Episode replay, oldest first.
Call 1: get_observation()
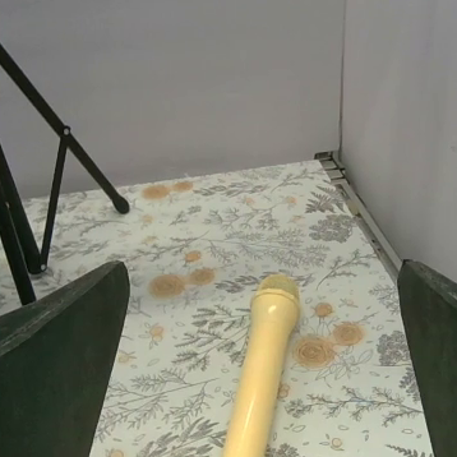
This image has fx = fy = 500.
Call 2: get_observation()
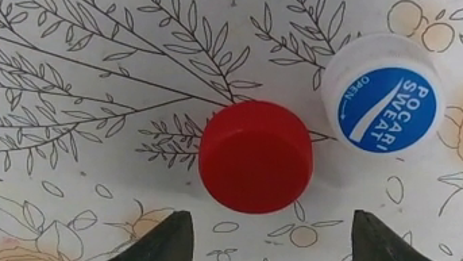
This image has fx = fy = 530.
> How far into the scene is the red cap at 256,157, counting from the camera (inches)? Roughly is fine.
6 in
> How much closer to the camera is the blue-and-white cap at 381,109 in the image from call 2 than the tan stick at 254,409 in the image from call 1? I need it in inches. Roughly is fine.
10 in
